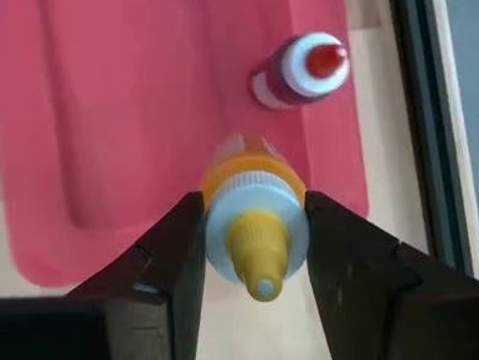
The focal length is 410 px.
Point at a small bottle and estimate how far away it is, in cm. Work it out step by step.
Pixel: (304, 71)
Edges: (286, 42), (314, 100)
Apparent size = √((314 − 286)² + (100 − 42)²) = 64 px
Actual size ≈ 3.0 cm
Distance from the camera = focal length × actual size / apparent size = 410 × 3.0 / 64 = 19.2 cm
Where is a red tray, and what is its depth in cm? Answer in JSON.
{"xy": [135, 13], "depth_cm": 26.6}
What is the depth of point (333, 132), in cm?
28.1
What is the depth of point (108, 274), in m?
0.063
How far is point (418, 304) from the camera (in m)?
0.057
